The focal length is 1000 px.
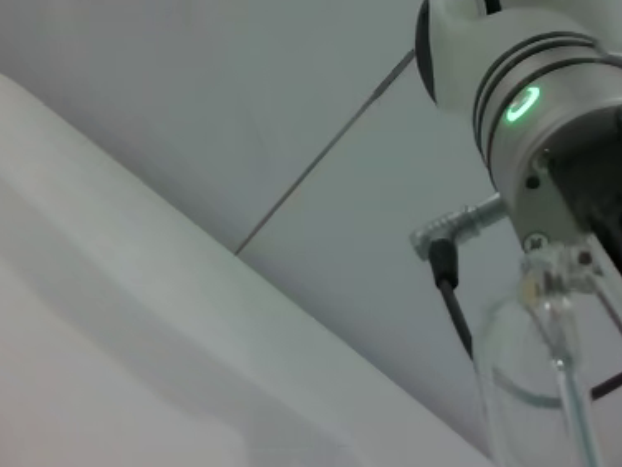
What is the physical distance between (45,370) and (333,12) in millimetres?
360

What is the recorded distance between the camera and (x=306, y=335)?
28.51 inches

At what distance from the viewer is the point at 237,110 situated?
71.4 cm

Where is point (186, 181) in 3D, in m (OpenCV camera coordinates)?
(-0.090, -0.038, 0.730)

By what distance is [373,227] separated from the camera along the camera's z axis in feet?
2.436

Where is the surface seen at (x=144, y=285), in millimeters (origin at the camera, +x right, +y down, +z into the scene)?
(-95, 30, 585)

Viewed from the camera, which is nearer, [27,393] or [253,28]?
[27,393]

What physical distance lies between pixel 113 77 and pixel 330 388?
263 millimetres

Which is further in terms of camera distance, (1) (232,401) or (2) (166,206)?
(2) (166,206)

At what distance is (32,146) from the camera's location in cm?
62.8

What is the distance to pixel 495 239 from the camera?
74.8 centimetres

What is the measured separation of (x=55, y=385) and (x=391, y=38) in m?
0.375

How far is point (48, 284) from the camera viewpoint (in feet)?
1.631

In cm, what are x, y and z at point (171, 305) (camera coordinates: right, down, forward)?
(-8.1, 4.1, 58.9)

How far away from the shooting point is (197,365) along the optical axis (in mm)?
550

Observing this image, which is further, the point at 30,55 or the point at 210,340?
the point at 30,55

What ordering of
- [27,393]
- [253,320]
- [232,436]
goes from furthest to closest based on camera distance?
[253,320], [232,436], [27,393]

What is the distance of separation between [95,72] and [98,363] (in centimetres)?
29.7

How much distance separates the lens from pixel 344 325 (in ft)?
2.515

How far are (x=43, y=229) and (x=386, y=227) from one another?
28.0 cm

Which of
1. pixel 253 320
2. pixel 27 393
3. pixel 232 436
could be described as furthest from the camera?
pixel 253 320

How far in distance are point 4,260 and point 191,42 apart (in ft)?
0.881

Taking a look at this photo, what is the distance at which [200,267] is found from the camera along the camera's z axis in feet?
2.222
